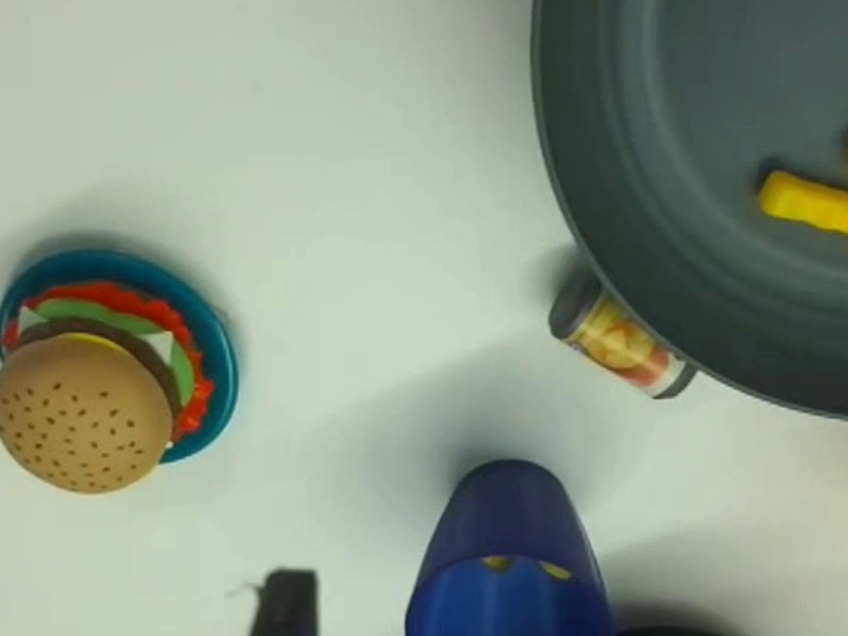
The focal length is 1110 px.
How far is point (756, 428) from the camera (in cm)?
44.2
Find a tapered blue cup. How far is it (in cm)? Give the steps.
Pixel: (510, 624)
Edge pixels: (406, 615), (595, 561)
Size in pixels = sqrt((595 - 406)^2 + (615 - 561)^2) = 197 px
Physical size: about 7.2 cm
Distance = focal length * physical size / size in pixels = 1110 * 7.2 / 197 = 40.6 cm
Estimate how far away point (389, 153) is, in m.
0.393
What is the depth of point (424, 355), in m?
0.438
